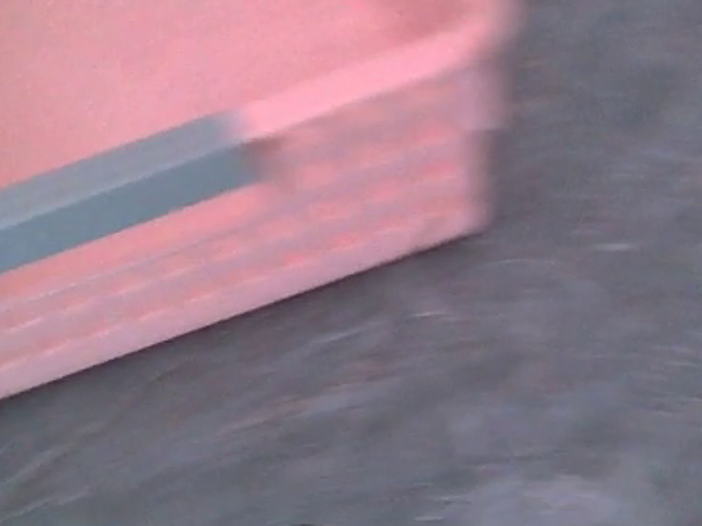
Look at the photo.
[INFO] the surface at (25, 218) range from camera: 15.7 centimetres.
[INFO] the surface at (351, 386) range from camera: 21.3 centimetres.
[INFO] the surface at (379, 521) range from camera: 19.0 centimetres.
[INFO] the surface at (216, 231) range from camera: 18.9 centimetres.
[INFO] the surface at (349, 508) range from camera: 19.4 centimetres.
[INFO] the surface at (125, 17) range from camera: 32.8 centimetres.
